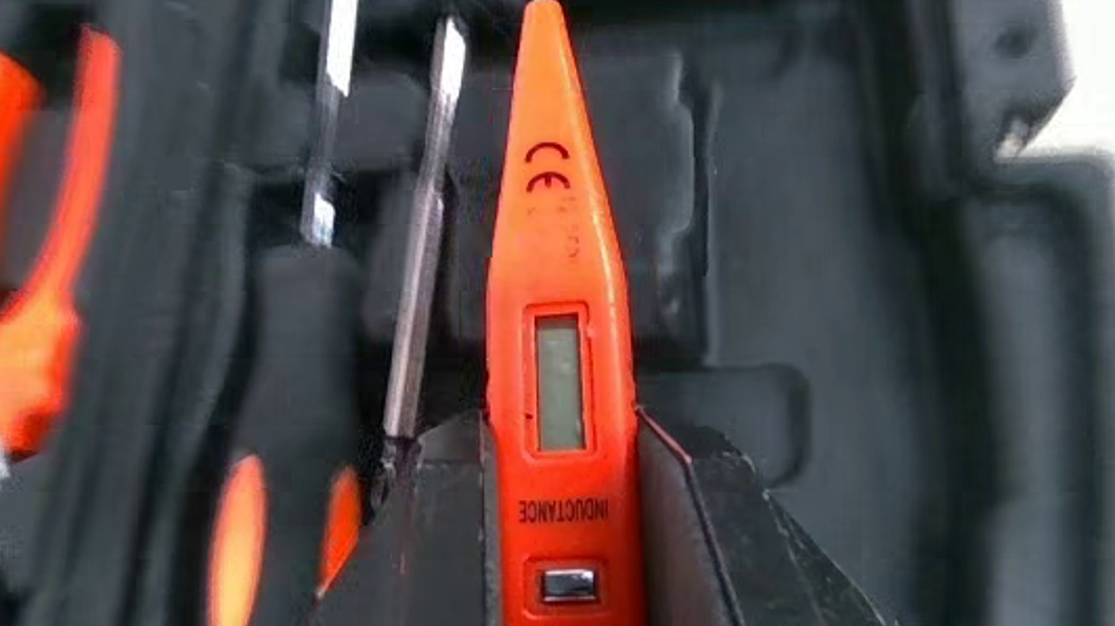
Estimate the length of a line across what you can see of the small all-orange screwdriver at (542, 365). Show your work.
True size ≈ 1.6 cm
Edge pixels: (489, 367), (632, 362)
Size in the image = √((632 − 489)² + (367 − 362)²) = 143 px
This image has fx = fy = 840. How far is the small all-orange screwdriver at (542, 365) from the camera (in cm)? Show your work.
Distance from the camera = focal length × true size ÷ size in the image = 840 × 1.6 ÷ 143 = 9.4 cm
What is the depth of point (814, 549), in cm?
7.0
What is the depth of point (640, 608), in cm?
8.4
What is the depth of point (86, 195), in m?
0.15
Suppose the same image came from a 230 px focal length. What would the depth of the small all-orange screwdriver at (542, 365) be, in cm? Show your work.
Distance from the camera = focal length × true size ÷ size in the image = 230 × 1.6 ÷ 143 = 2.6 cm
